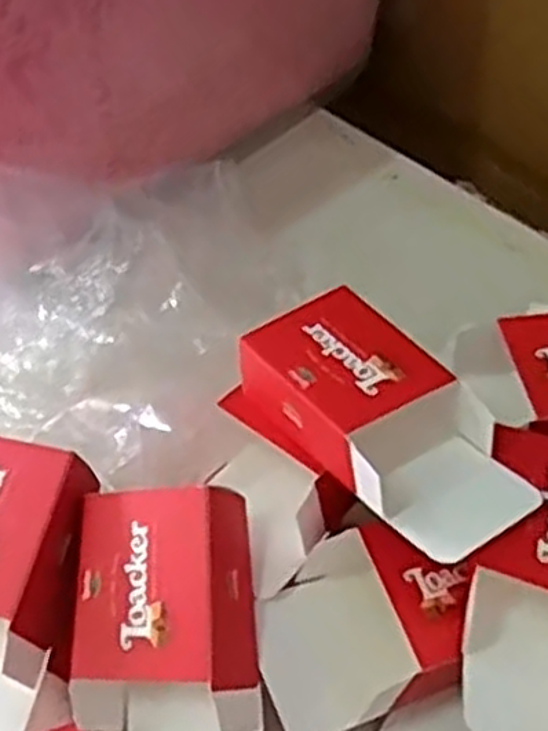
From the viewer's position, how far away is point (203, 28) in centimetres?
68.5

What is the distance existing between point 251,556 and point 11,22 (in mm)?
364

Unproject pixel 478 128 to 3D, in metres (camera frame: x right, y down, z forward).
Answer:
(0.201, -0.237, 0.945)

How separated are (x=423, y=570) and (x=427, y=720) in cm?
8.9

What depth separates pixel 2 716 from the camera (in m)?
0.51

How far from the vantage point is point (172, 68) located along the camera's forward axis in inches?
27.07

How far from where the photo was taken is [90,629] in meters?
0.51

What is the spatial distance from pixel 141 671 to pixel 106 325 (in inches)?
10.48

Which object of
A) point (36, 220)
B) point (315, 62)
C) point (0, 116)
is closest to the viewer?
point (0, 116)

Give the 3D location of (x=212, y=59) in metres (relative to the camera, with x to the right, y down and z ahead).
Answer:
(-0.048, -0.241, 0.718)

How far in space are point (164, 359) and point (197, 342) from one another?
0.03m

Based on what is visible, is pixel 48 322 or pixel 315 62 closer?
pixel 48 322

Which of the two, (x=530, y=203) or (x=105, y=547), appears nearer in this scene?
(x=105, y=547)

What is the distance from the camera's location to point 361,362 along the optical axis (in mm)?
533

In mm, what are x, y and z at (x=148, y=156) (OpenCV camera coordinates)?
(-102, -170, 738)

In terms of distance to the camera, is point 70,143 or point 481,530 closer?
point 481,530

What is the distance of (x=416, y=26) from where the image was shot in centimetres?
90.1

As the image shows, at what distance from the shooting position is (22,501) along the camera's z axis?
0.52 meters

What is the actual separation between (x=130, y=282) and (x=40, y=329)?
7.6cm

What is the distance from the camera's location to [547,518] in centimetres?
52.6

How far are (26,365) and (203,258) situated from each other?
15.5 cm

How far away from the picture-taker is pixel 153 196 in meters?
0.72

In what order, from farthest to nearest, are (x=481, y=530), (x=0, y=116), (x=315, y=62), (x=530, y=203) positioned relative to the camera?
(x=530, y=203) > (x=315, y=62) > (x=0, y=116) > (x=481, y=530)
